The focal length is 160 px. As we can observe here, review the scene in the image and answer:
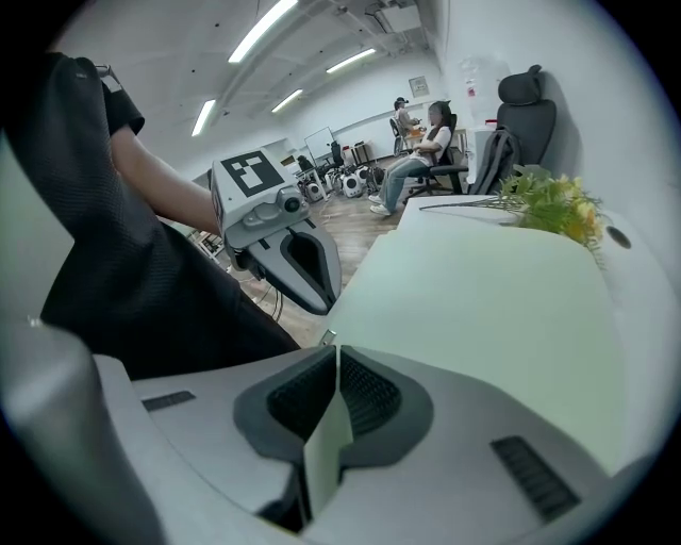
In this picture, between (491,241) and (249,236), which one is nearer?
(249,236)

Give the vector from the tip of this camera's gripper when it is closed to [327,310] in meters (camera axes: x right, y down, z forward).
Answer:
(-0.008, -0.012, 0.042)

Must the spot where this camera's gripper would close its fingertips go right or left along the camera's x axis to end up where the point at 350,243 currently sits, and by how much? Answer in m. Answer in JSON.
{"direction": "right", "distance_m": 0.097}

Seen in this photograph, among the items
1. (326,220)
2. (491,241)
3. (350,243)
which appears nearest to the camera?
(491,241)

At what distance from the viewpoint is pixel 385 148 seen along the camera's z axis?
4.00 metres

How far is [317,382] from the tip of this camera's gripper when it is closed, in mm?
31

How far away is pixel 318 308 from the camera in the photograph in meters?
0.15

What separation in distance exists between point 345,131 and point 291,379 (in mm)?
5689

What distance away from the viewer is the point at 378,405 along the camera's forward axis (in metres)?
0.06

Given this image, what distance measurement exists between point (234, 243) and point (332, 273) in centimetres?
10.4

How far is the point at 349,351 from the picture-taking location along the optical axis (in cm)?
9.6

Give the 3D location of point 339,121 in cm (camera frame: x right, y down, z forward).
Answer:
(-7.5, -425.8, 375.4)

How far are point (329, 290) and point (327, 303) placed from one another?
0.01m

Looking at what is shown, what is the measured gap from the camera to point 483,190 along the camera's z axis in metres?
0.60

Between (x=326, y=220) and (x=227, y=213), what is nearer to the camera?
(x=227, y=213)

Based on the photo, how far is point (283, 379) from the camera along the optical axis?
6.0 cm

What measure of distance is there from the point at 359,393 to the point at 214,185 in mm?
215

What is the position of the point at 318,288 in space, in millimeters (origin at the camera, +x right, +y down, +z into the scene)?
(-23, 21, 154)

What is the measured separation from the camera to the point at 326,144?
4.22 metres

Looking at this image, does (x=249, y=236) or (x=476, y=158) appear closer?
(x=249, y=236)

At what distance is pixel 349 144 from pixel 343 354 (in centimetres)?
563.1

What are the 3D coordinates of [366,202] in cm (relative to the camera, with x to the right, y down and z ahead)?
(38.4, -103.2, 245.2)

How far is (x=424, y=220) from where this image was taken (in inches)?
11.53

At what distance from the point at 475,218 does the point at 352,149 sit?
525.8 cm

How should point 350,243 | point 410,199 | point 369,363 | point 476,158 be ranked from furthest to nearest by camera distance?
point 350,243 → point 476,158 → point 410,199 → point 369,363

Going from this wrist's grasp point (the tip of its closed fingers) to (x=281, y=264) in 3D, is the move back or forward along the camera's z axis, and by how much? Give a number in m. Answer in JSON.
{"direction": "forward", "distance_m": 0.046}

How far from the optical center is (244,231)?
146mm
